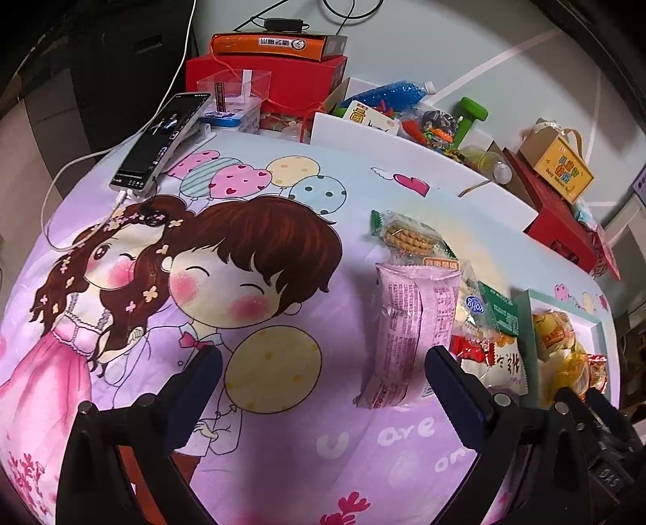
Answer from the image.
What depth would a depth sensor at the camera report for the pink packet at [408, 331] (centimetres)?
Answer: Approx. 13.1 cm
How far off is the surface at [467, 353] from whoever took this picture (centimetres)?
Answer: Approx. 17.3 cm
Length of the straight line joining the pink packet at [408, 331] and the surface at [421, 269] (centimetres)?
Answer: Approx. 3.7 cm
What is the direct line distance between the surface at [288, 165] and the surface at [467, 353] (centimetres)?
Answer: Approx. 26.6 cm
Where along the depth axis is the surface at [364, 255], counting from the camera (centimetres)?
Answer: Approx. 22.1 cm
